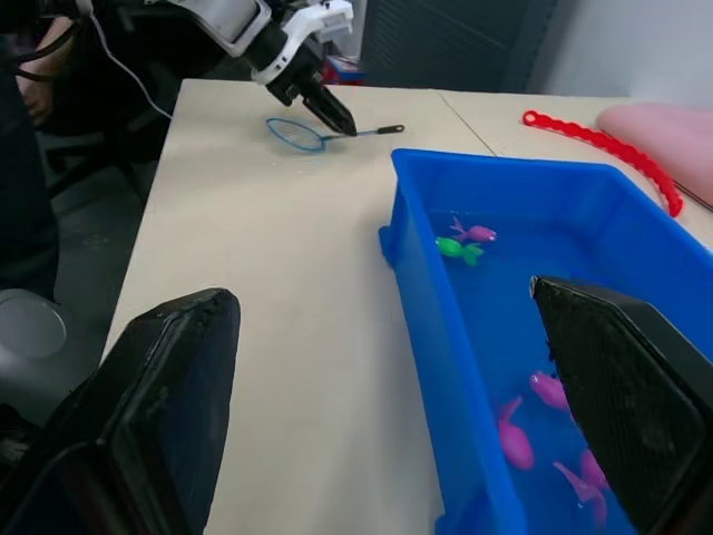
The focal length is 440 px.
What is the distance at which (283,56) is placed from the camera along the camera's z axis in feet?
1.331

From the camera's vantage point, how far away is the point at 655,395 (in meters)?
0.060

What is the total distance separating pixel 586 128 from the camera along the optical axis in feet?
2.083

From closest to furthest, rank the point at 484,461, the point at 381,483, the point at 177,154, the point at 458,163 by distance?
1. the point at 484,461
2. the point at 381,483
3. the point at 458,163
4. the point at 177,154

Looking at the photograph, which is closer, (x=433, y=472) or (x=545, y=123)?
(x=433, y=472)

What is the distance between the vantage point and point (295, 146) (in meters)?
0.495

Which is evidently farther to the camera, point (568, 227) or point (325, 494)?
point (568, 227)

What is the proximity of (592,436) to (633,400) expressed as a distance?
15 mm

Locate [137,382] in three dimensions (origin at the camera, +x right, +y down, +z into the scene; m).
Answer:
(-0.030, 0.016, 0.058)

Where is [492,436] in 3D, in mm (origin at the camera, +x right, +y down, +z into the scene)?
(53, 68, 170)

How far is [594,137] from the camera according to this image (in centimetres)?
62.7

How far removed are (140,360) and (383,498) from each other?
0.196m

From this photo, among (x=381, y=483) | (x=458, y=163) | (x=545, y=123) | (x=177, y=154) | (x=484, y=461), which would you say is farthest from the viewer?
(x=545, y=123)

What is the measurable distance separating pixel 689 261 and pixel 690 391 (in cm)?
31.1

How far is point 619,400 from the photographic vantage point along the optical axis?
2.67 inches

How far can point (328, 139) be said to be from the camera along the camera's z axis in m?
0.514

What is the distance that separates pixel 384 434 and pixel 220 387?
0.616ft

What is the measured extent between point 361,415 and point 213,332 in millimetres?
196

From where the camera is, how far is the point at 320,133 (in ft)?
1.712

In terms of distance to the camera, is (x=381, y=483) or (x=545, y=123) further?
(x=545, y=123)

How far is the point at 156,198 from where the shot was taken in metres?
0.393

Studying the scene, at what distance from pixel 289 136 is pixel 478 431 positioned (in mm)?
419

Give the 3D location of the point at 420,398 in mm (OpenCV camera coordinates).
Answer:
(38, 82, 265)
